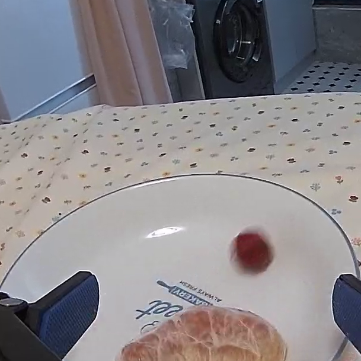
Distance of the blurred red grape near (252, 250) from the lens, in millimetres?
Depth: 272 mm.
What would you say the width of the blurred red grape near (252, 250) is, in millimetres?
Maybe 26 mm.
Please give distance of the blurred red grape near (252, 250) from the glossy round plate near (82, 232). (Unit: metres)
They're about 0.117 m apart.
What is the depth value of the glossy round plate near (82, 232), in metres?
Roughly 0.293 m from the viewpoint.
